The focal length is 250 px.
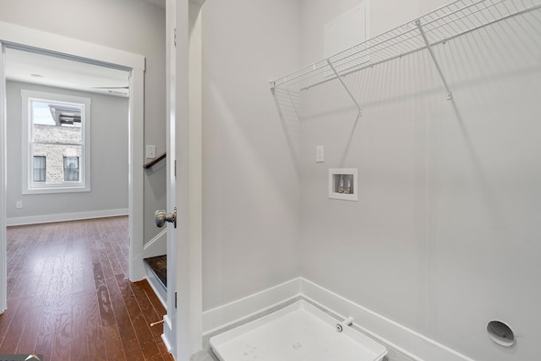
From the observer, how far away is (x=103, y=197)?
539 cm

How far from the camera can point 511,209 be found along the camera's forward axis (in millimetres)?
996

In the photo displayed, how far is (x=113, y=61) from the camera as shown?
7.29 feet

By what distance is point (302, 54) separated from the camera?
6.30 ft

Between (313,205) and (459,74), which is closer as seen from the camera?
(459,74)

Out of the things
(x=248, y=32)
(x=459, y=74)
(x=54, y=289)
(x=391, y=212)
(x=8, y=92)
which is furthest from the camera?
(x=8, y=92)

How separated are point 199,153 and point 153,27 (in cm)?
181

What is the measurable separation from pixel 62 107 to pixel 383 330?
6418mm

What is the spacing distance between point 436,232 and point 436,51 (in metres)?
0.89

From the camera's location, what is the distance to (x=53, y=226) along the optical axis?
4.48 m

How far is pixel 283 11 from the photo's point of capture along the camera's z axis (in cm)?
185

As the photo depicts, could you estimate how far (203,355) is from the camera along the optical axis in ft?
4.60

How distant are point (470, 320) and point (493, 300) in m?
0.15

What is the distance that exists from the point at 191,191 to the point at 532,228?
5.04 feet

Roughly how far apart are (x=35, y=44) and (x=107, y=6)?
0.67 metres

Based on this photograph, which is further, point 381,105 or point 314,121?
point 314,121

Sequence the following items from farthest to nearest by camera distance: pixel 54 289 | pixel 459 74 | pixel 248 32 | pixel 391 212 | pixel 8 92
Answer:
pixel 8 92, pixel 54 289, pixel 248 32, pixel 391 212, pixel 459 74

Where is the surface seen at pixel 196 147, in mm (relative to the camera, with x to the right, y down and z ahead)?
(-418, -184, 1422)

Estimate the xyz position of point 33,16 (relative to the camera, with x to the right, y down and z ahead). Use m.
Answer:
(-1.79, -1.24, 1.92)

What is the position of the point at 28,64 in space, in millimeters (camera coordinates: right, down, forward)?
(-3557, -1708, 3765)

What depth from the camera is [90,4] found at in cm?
213

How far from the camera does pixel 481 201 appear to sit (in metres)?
1.08
